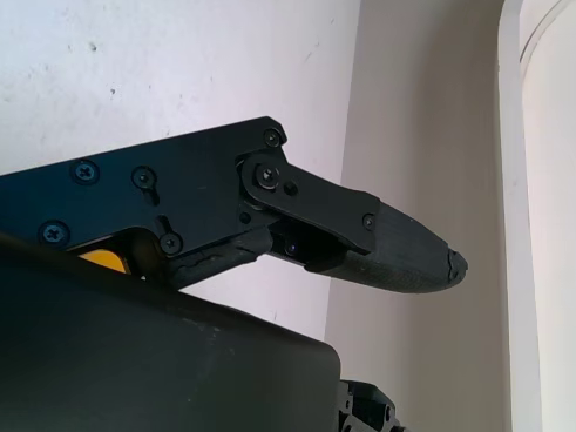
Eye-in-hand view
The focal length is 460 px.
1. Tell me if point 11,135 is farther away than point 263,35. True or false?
false
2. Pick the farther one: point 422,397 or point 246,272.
point 422,397
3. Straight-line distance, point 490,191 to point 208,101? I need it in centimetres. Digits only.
58.9
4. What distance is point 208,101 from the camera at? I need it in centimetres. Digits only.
39.0
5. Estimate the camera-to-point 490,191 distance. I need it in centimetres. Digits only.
79.8
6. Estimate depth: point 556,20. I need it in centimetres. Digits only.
92.9
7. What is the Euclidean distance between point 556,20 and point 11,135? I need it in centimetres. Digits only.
104.4
